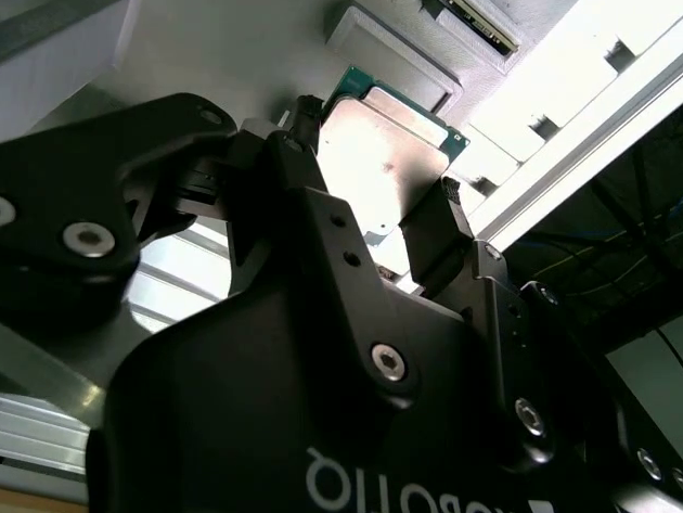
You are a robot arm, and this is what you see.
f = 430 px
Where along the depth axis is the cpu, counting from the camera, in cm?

~13.9 cm

